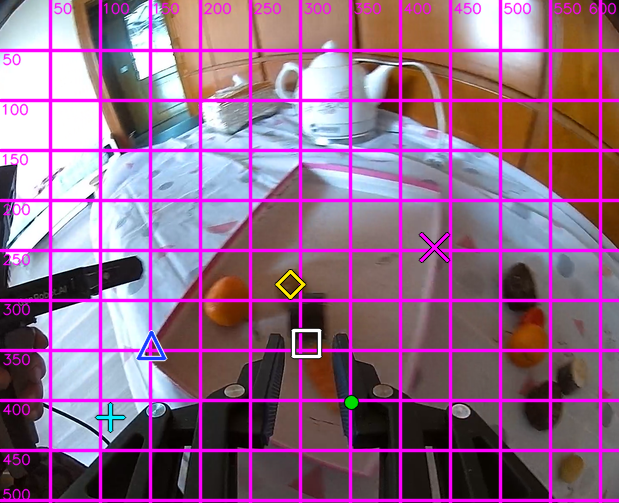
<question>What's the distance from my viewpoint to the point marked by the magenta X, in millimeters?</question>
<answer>217</answer>
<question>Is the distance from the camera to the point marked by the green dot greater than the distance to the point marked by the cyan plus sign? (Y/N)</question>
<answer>N</answer>
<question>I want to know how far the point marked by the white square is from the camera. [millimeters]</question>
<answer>193</answer>
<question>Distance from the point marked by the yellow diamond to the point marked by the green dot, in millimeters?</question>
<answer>142</answer>
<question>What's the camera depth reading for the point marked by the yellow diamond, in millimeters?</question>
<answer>207</answer>
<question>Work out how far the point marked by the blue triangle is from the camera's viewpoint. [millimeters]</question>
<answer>170</answer>
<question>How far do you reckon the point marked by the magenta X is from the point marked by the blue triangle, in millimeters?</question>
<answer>256</answer>
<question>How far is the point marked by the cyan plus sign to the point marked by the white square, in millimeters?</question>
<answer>924</answer>
